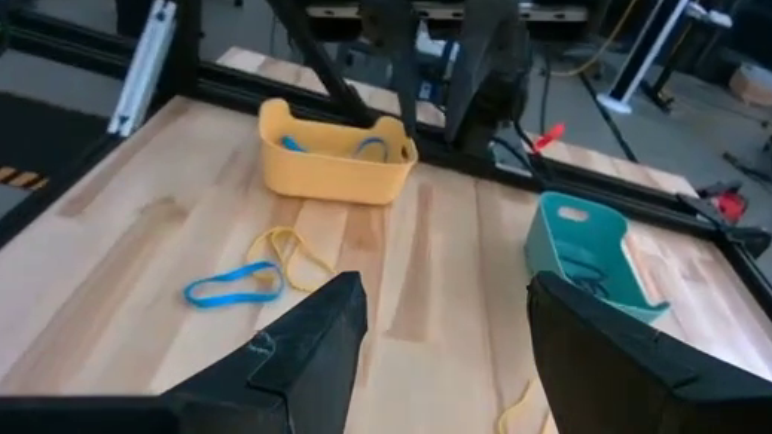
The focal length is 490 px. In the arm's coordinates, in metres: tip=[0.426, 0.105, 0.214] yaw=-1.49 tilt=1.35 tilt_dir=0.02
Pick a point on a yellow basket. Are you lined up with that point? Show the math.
Yellow basket: at (329, 173)
Spot straight below the gripper: below the picture
Offset right in the picture ≈ -0.044 m
Offset up in the picture ≈ 0.327 m
Picture right, in the arm's axes = (cos(yaw), sin(yaw)) = (cos(-1.49), sin(-1.49)) = (0.081, -0.997)
Picture up, in the arm's axes = (-sin(yaw), cos(yaw)) = (0.997, 0.081)
Move = offset right × picture right + offset up × picture up = -0.044 × (0.081, -0.997) + 0.327 × (0.997, 0.081) = (0.322, 0.070) m
New position = tip + move = (0.426, 0.105) + (0.322, 0.070) = (0.748, 0.175) m
Distance to move = √(0.322² + 0.070²) = 0.330 m
Lined up (within 0.02 m)? 0.330 ≥ 0.02, so no
